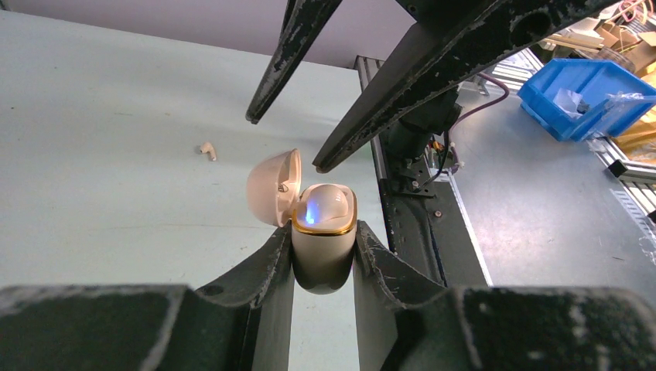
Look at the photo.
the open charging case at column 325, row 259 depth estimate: 111 mm
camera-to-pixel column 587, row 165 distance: 666 mm
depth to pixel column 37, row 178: 395 mm
